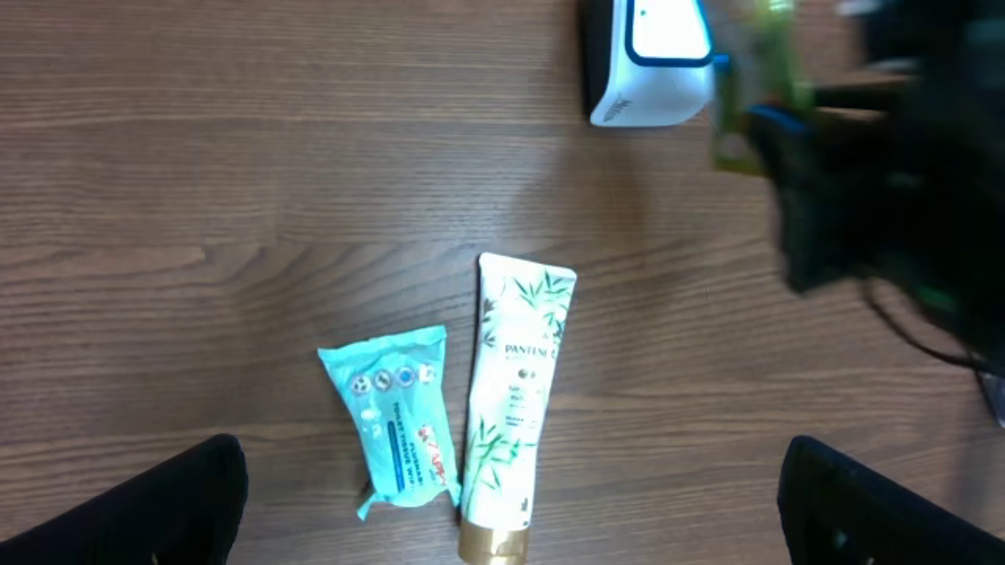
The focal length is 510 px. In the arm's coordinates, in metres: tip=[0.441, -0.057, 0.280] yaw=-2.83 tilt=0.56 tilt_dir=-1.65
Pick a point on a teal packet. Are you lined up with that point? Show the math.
Teal packet: at (385, 369)
Going straight down, the gripper lands at: (416, 354)
Gap right in the picture ≈ -0.021 m
Gap up in the picture ≈ -0.010 m
Picture right, in the arm's axes = (cos(yaw), sin(yaw)) = (cos(-2.83), sin(-2.83)) = (-0.952, -0.307)
Picture up, in the arm's axes = (-sin(yaw), cos(yaw)) = (0.307, -0.952)
Move = gap right × picture right + gap up × picture up = -0.021 × (-0.952, -0.307) + (-0.010) × (0.307, -0.952) = (0.017, 0.016) m
Target = tip + move = (0.441, -0.057) + (0.017, 0.016) = (0.458, -0.041) m
Distance to move = √(0.017² + 0.016²) = 0.023 m
Lined up (within 0.02 m)? 0.023 ≥ 0.02, so no
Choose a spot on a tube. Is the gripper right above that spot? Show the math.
Tube: at (525, 287)
Going straight down, the gripper lands at: (416, 354)
Gap right in the picture ≈ 0.077 m
Gap up in the picture ≈ 0.048 m
Picture right, in the arm's axes = (cos(yaw), sin(yaw)) = (cos(-2.83), sin(-2.83)) = (-0.952, -0.307)
Picture up, in the arm's axes = (-sin(yaw), cos(yaw)) = (0.307, -0.952)
Move = gap right × picture right + gap up × picture up = 0.077 × (-0.952, -0.307) + 0.048 × (0.307, -0.952) = (-0.059, -0.069) m
Target = tip + move = (0.441, -0.057) + (-0.059, -0.069) = (0.382, -0.126) m
Distance to move = √((-0.059)² + (-0.069)²) = 0.091 m
Lined up (within 0.02 m)? 0.091 ≥ 0.02, so no
